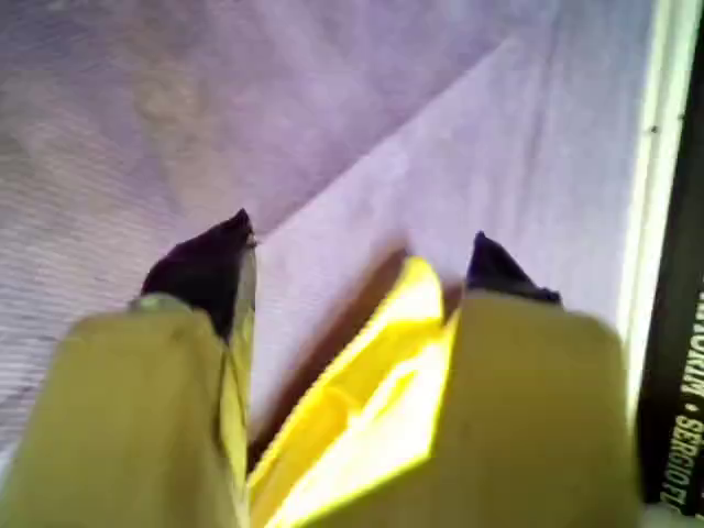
From where the picture was taken, the surface at [268, 473] is about 0.169 meters away.
